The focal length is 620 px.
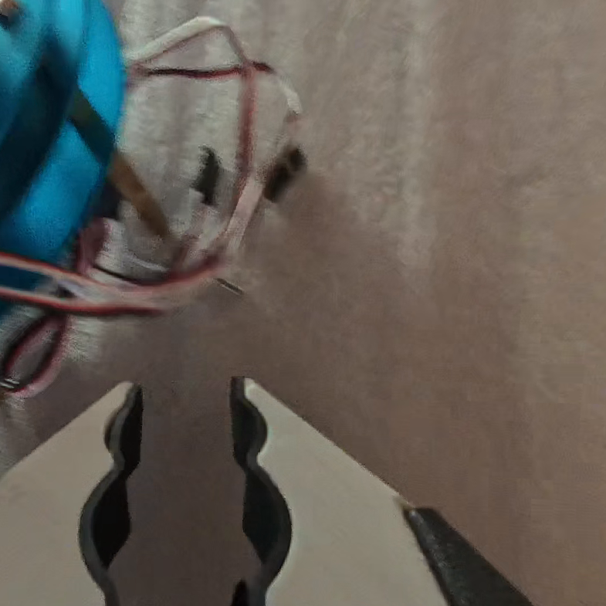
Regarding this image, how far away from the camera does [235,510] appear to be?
147 mm

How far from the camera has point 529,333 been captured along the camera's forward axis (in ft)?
0.513

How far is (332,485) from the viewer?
9.7 centimetres

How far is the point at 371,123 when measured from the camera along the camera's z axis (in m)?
0.190

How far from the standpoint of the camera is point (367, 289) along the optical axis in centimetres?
16.8

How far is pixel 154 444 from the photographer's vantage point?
0.159 m

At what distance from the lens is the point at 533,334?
156mm
